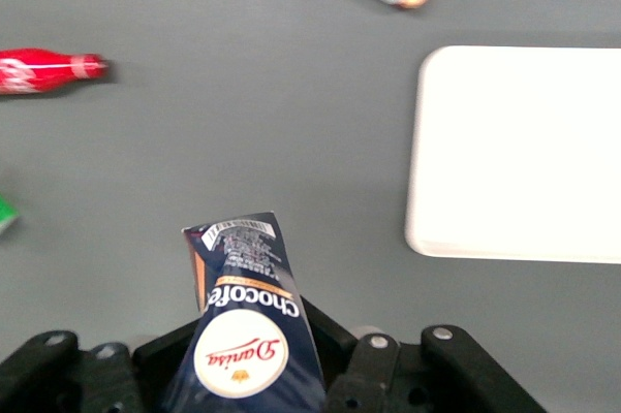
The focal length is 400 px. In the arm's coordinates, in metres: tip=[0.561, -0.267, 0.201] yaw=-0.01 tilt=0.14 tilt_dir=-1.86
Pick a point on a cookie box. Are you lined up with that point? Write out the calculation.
Cookie box: at (245, 329)
Where the gripper would land: (289, 146)
Gap right in the picture ≈ 0.004 m
Gap up in the picture ≈ 0.036 m (as if seen from straight overhead; perspective puts the point's pixel below the landing spot)
Picture right, in the arm's axes = (cos(yaw), sin(yaw)) = (cos(-0.01), sin(-0.01)) = (1.000, -0.010)
Picture up, in the arm's axes = (-sin(yaw), cos(yaw)) = (0.010, 1.000)
Move = gap right * picture right + gap up * picture up = 0.004 * (1.000, -0.010) + 0.036 * (0.010, 1.000) = (0.004, 0.036) m
Goal = tip + move = (0.561, -0.267) + (0.004, 0.036) = (0.565, -0.231) m
Length of the move = sqrt(0.004^2 + 0.036^2) = 0.036 m
Lined up (within 0.02 m)? 0.036 >= 0.02, so no
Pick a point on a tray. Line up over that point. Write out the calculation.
Tray: at (529, 156)
Where the gripper would land: (289, 146)
Gap right in the picture ≈ 0.249 m
Gap up in the picture ≈ -0.012 m
Picture right, in the arm's axes = (cos(yaw), sin(yaw)) = (cos(-0.01), sin(-0.01)) = (1.000, -0.010)
Picture up, in the arm's axes = (-sin(yaw), cos(yaw)) = (0.010, 1.000)
Move = gap right * picture right + gap up * picture up = 0.249 * (1.000, -0.010) + (-0.012) * (0.010, 1.000) = (0.249, -0.014) m
Goal = tip + move = (0.561, -0.267) + (0.249, -0.014) = (0.810, -0.281) m
Length of the move = sqrt(0.249^2 + (-0.014)^2) = 0.249 m
Lined up before the move (within 0.02 m)? 0.249 >= 0.02, so no
